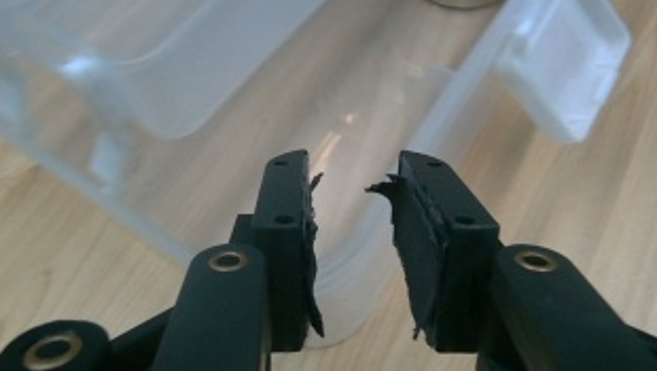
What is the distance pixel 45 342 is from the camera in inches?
2.36

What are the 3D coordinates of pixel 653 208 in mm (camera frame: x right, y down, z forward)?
(162, 12, 230)

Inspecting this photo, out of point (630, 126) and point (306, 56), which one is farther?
point (306, 56)

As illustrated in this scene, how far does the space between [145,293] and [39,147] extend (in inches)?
5.40

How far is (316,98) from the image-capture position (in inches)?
11.37

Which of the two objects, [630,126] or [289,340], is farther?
[630,126]

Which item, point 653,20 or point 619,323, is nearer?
point 619,323

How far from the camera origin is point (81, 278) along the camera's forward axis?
24.0 centimetres

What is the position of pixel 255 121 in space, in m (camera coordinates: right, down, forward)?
(-0.045, -0.039, 0.284)

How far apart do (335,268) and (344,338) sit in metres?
0.03

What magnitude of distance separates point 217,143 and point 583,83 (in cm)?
19.5

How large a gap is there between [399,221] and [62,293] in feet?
0.68

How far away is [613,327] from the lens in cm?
6.2

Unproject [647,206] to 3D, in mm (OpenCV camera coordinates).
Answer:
(159, 11, 231)

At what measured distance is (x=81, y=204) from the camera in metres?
0.27

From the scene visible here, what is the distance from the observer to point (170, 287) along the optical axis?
0.23 m

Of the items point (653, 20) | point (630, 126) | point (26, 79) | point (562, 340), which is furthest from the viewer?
point (26, 79)

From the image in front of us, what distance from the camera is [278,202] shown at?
3.60 inches

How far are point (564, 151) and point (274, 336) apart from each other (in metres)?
0.22

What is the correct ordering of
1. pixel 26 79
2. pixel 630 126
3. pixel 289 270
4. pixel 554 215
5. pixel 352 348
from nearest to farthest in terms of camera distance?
pixel 289 270 < pixel 352 348 < pixel 554 215 < pixel 630 126 < pixel 26 79

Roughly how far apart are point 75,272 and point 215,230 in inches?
3.11

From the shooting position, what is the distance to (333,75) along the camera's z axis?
0.30m

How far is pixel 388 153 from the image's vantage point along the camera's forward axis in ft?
0.86
